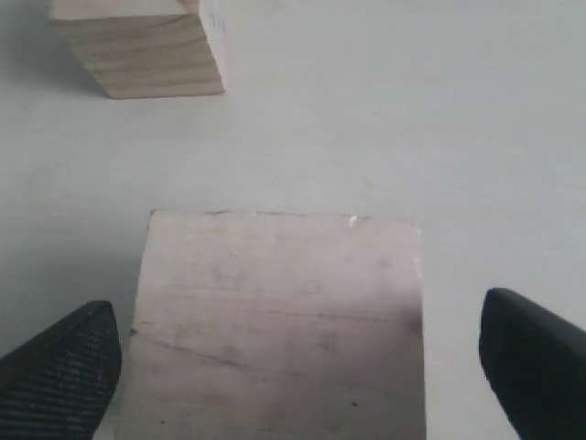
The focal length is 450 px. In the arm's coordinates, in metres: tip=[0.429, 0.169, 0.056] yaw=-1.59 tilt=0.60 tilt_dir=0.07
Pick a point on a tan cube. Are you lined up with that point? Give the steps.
Tan cube: pixel (143, 48)
Going straight down, the gripper lands at: (298, 328)
Gap right in the image ≈ -0.069 m
Gap up in the image ≈ 0.116 m
Image right, in the arm's axes = (cos(yaw), sin(yaw)) = (cos(-1.59), sin(-1.59)) = (-0.019, -1.000)
Image up, in the arm's axes = (-sin(yaw), cos(yaw)) = (1.000, -0.019)
Move = gap right × image right + gap up × image up = -0.069 × (-0.019, -1.000) + 0.116 × (1.000, -0.019) = (0.117, 0.067) m
Goal = tip + move = (0.429, 0.169) + (0.117, 0.067) = (0.546, 0.236) m
Distance to move = √(0.117² + 0.067²) = 0.135 m
Lined up (within 0.02 m)? 0.135 ≥ 0.02, so no
